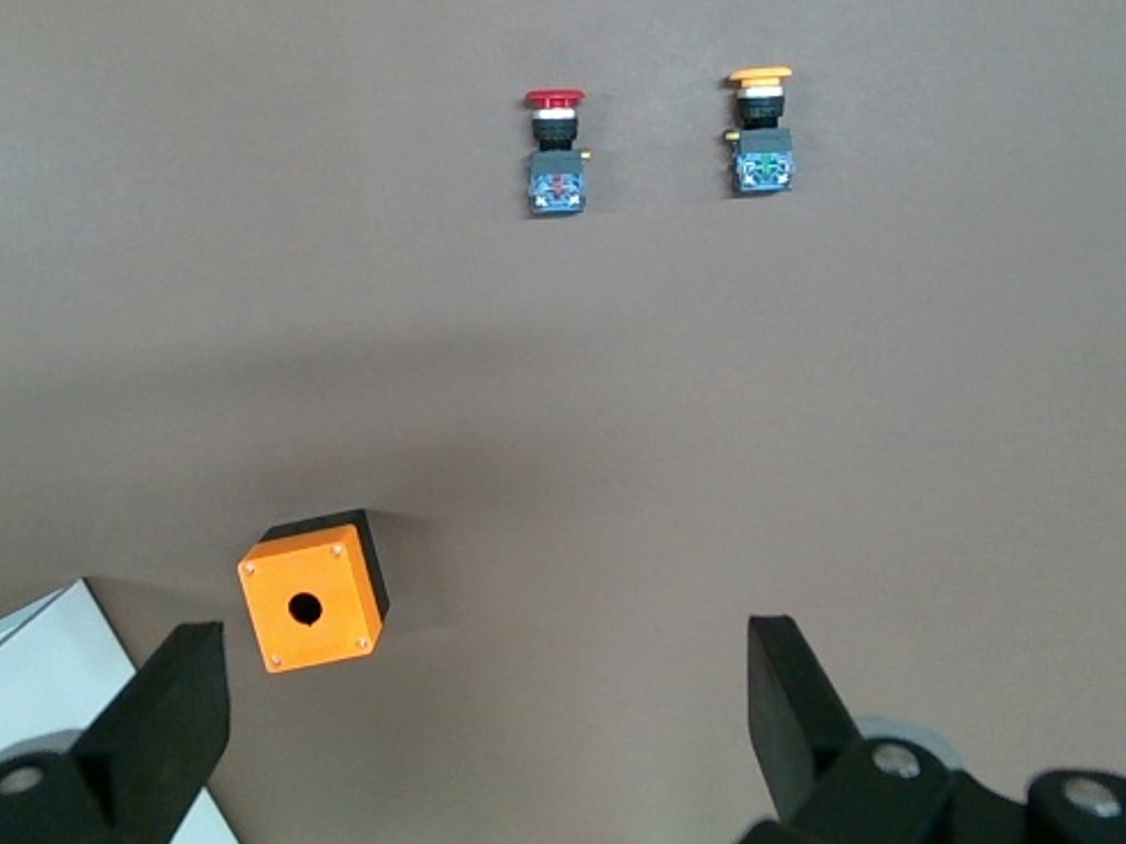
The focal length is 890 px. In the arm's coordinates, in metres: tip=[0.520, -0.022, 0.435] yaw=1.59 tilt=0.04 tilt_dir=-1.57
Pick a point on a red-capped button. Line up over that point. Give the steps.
Red-capped button: at (548, 97)
Spot straight below the gripper: (550, 326)
Gap right in the image ≈ 0.002 m
Gap up in the image ≈ 0.148 m
Image right, in the arm's axes = (cos(yaw), sin(yaw)) = (cos(1.59), sin(1.59)) = (-0.019, 1.000)
Image up, in the arm's axes = (-sin(yaw), cos(yaw)) = (-1.000, -0.019)
Move = gap right · image right + gap up · image up = 0.002 · (-0.019, 1.000) + 0.148 · (-1.000, -0.019) = (-0.148, -0.001) m
New position = tip + move = (0.520, -0.022) + (-0.148, -0.001) = (0.372, -0.023) m
Distance to move = √((-0.148)² + (-0.001)²) = 0.148 m
Lined up already (within 0.02 m)? 0.148 ≥ 0.02, so no
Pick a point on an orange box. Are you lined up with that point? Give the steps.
Orange box: at (314, 572)
Spot straight below the gripper: (550, 326)
Gap right in the image ≈ -0.149 m
Gap up in the image ≈ -0.148 m
Image right, in the arm's axes = (cos(yaw), sin(yaw)) = (cos(1.59), sin(1.59)) = (-0.019, 1.000)
Image up, in the arm's axes = (-sin(yaw), cos(yaw)) = (-1.000, -0.019)
Move = gap right · image right + gap up · image up = -0.149 · (-0.019, 1.000) + (-0.148) · (-1.000, -0.019) = (0.151, -0.146) m
New position = tip + move = (0.520, -0.022) + (0.151, -0.146) = (0.671, -0.168) m
Distance to move = √(0.151² + (-0.146)²) = 0.210 m
Lined up (within 0.02 m)? 0.210 ≥ 0.02, so no
